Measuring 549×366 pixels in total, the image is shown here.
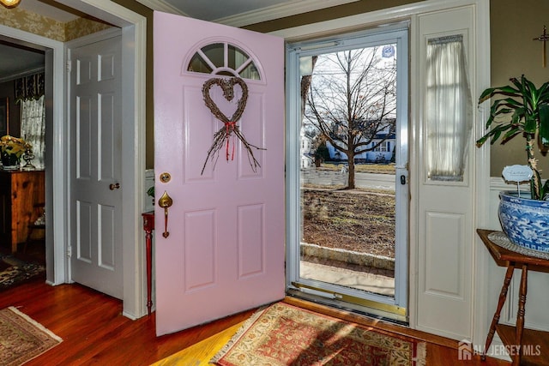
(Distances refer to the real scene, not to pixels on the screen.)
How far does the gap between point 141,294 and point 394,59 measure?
2.62 metres

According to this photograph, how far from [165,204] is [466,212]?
195cm

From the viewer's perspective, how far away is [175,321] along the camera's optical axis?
216 centimetres

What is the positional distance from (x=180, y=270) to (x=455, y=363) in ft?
5.94

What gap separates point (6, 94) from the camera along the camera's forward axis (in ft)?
15.9

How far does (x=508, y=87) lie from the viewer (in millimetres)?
1653

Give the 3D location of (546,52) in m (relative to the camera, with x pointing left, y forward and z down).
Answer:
(-1.56, 1.80, -0.75)

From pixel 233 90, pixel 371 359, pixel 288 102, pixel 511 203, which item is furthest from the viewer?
pixel 288 102

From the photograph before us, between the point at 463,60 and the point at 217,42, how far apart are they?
1.65 m

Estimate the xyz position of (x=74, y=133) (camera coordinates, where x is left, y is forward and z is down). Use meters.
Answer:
(1.84, 2.88, -0.46)

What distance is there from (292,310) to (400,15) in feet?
7.47

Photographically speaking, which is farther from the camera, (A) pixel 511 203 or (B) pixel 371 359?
(B) pixel 371 359

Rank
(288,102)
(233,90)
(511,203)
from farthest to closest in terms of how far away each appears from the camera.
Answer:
(288,102)
(233,90)
(511,203)

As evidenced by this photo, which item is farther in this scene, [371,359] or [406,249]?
[406,249]

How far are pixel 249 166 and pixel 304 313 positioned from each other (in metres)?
1.20

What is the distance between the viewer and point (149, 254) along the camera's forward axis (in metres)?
2.35

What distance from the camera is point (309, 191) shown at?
281 centimetres

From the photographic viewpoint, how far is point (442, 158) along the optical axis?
80.7 inches

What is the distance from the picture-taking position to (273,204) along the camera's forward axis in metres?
2.55

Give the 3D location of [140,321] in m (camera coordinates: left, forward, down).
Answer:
(0.99, 2.31, 1.02)

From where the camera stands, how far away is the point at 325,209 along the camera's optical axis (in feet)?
9.10

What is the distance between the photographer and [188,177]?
7.16 feet

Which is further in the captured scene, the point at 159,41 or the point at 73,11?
the point at 73,11
